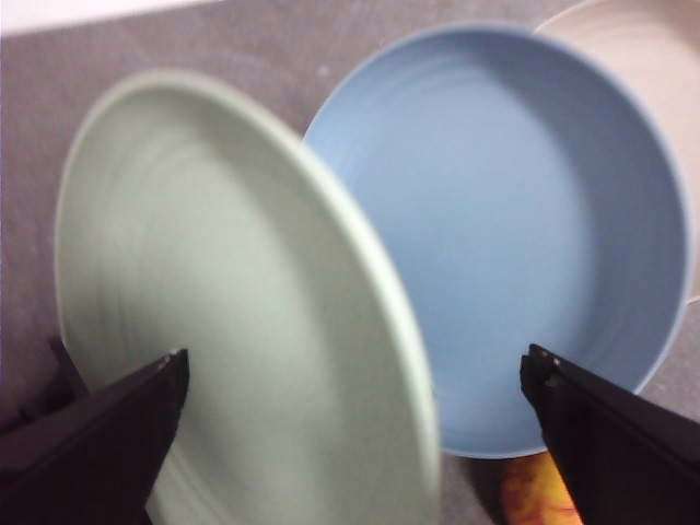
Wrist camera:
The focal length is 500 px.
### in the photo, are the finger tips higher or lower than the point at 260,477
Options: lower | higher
higher

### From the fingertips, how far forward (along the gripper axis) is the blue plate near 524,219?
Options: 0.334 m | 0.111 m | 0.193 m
0.111 m

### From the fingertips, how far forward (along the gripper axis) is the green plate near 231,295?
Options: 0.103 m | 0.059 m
0.059 m

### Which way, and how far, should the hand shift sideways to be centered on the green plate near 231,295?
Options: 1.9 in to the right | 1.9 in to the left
1.9 in to the left

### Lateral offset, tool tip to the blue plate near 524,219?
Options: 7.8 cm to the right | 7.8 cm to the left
7.8 cm to the right

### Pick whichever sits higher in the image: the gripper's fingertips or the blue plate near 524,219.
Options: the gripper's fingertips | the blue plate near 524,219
the blue plate near 524,219

